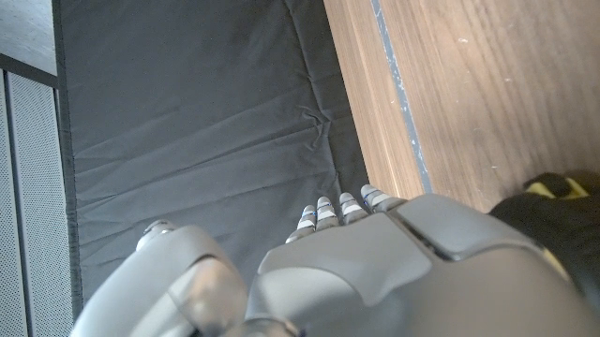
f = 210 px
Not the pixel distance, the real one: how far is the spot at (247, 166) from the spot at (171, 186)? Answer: ~22.8cm
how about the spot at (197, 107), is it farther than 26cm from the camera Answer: yes
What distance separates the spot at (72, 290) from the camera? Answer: 58.9cm or so.
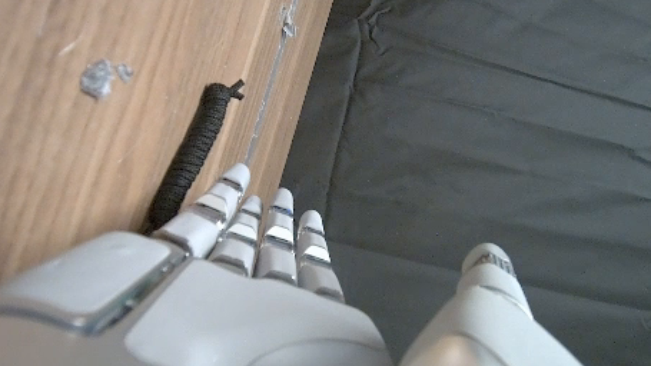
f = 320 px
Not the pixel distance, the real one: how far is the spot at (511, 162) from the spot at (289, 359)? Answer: ~65.4cm
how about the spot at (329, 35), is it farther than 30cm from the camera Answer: yes
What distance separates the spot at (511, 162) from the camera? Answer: 60.3cm or so.
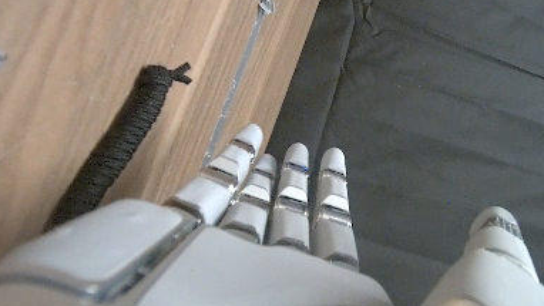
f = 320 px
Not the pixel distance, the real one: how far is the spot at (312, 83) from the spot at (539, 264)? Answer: ~52.4cm
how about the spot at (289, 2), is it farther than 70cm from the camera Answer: no
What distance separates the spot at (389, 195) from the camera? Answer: 53.1cm or so.
